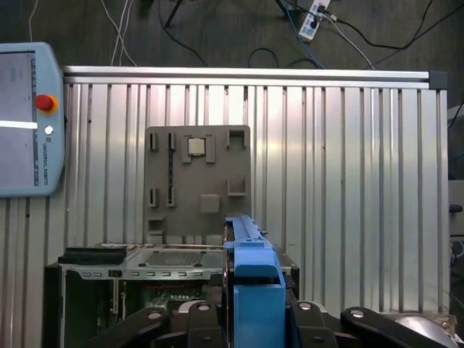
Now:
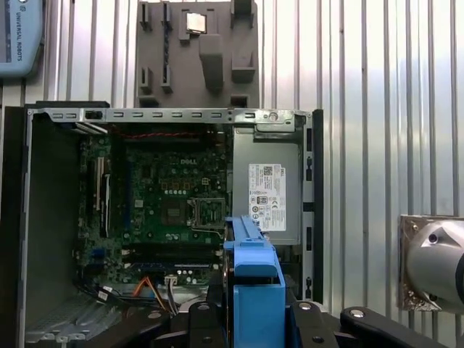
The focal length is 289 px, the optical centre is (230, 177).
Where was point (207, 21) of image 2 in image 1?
[206, 144]
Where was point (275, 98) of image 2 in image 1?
[266, 209]
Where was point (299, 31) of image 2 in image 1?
[286, 149]
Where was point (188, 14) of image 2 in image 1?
[190, 140]
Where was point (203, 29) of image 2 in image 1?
[202, 151]
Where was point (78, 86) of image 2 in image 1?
[95, 200]
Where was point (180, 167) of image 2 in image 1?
hidden
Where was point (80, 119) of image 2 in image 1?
[105, 277]
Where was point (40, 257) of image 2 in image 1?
out of view
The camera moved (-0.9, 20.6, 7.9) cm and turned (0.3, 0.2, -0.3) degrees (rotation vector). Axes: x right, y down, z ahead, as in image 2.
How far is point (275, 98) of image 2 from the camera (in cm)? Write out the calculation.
Same point in image 1: (266, 209)
Lens distortion: small
Corrected for the turn = (266, 209) rotated by (-0.3, -0.2, 0.3) degrees = (265, 211)
Shift in y = 211 - 98 = 113 px
Pixels from centre = 211 - 177 = 34 px
Depth = (focal length * move down - pixels from centre * move ahead) / shift = (289 * 20.6 - 34 * 7.9) / 113 = (5953.4 - 268.6) / 113 = 5684.8 / 113 = 50.3 cm
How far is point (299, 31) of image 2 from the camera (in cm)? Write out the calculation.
Same point in image 1: (286, 149)
Lens distortion: small
Corrected for the turn = (286, 149) rotated by (-0.3, -0.2, 0.3) degrees = (285, 151)
Shift in y = 151 - 31 = 120 px
Pixels from centre = 151 - 177 = -26 px
Depth = (focal length * move down - pixels from centre * move ahead) / shift = (289 * 20.6 - (-26) * 7.9) / 120 = (5953.4 - (-205.4)) / 120 = 6158.8 / 120 = 51.3 cm
